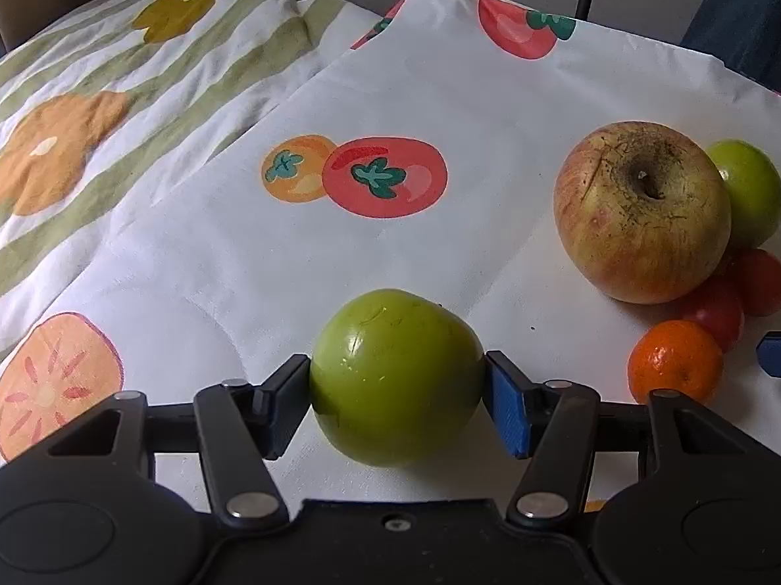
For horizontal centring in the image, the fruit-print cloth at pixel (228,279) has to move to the right.
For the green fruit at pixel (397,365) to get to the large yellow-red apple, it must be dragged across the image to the right.
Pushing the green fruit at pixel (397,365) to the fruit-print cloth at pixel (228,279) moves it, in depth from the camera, farther
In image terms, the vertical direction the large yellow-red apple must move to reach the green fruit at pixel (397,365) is down.
